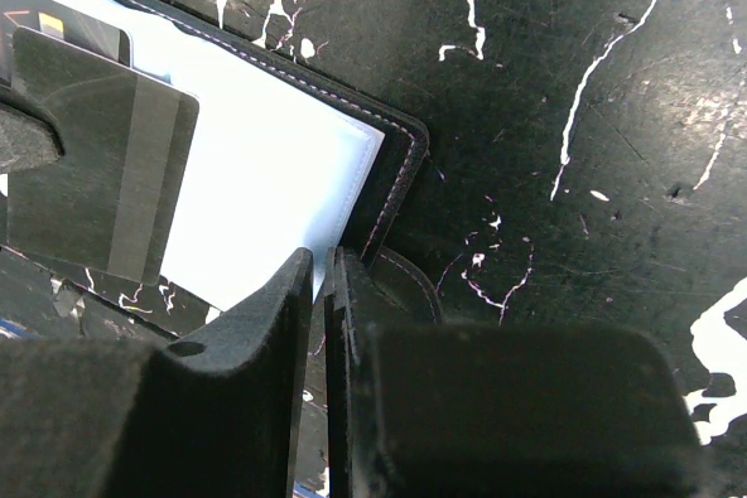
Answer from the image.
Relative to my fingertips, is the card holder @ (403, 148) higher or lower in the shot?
higher
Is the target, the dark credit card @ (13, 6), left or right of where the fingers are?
left
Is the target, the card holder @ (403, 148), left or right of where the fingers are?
right
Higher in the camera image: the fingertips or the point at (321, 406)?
the fingertips
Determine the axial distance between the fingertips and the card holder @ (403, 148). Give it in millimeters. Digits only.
9
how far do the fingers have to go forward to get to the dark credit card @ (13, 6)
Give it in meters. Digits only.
0.057
